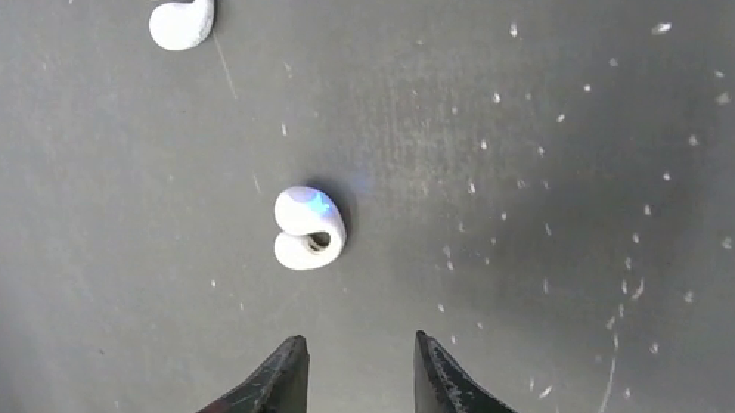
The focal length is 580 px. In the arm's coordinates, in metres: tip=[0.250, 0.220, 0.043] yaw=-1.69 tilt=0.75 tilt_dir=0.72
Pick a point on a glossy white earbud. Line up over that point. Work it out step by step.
Glossy white earbud: at (180, 27)
Spot straight below the gripper: (425, 301)
Offset right in the image ≈ -0.080 m
Offset up in the image ≈ 0.076 m
Image right, in the arm's axes = (cos(yaw), sin(yaw)) = (cos(-1.69), sin(-1.69)) = (-0.119, -0.993)
Image up, in the arm's axes = (-sin(yaw), cos(yaw)) = (0.993, -0.119)
Move = offset right × image right + offset up × image up = -0.080 × (-0.119, -0.993) + 0.076 × (0.993, -0.119) = (0.085, 0.070) m
Goal = tip + move = (0.250, 0.220) + (0.085, 0.070) = (0.335, 0.290) m
Length of the move = √(0.085² + 0.070²) = 0.110 m
Lined up already (within 0.02 m)? 0.110 ≥ 0.02, so no
